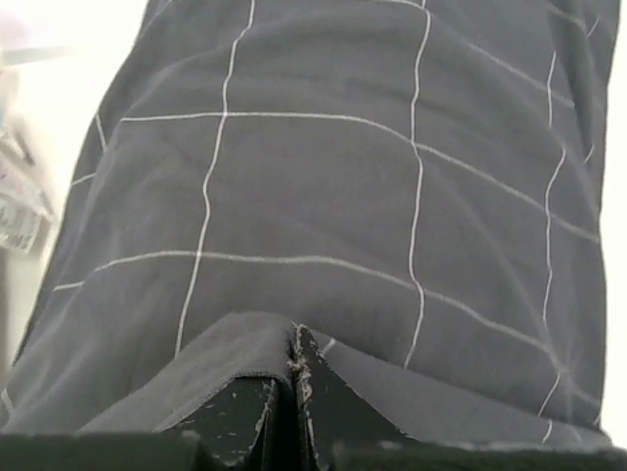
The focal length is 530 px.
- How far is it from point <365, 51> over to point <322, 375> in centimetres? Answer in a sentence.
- As the crow flies, point <365, 51> to point <322, 375> is 19 centimetres.
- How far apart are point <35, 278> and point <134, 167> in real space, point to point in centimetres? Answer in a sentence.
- Point <35, 278> and point <134, 167> sit about 29 centimetres from each other.
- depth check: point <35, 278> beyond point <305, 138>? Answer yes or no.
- yes
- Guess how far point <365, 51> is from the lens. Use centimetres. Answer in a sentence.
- Point <365, 51> lies at roughly 26 centimetres from the camera.
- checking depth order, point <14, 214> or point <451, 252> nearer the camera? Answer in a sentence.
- Between point <14, 214> and point <451, 252>, the one more in the foreground is point <451, 252>.
